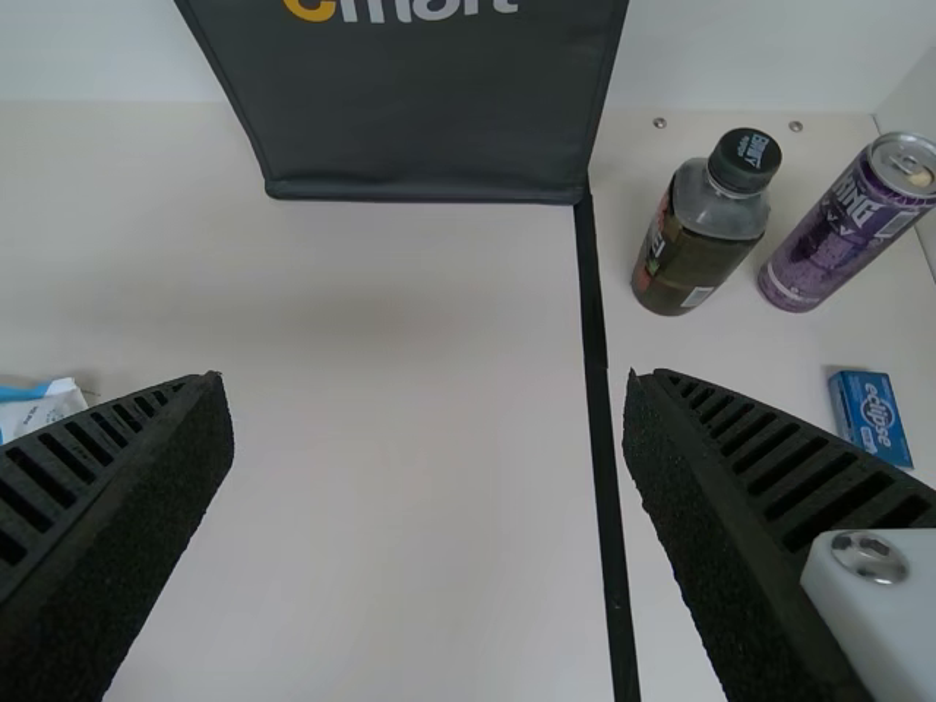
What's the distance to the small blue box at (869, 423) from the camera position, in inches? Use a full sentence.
Along the camera's viewing axis, the small blue box at (869, 423) is 17.1 inches out.

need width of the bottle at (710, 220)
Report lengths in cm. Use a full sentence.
The true width of the bottle at (710, 220) is 7.0 centimetres.

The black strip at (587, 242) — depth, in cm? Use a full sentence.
Seen from the camera, the black strip at (587, 242) lies at a depth of 52.3 centimetres.

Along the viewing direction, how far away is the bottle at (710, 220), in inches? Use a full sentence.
The camera sees the bottle at (710, 220) at a depth of 15.1 inches.

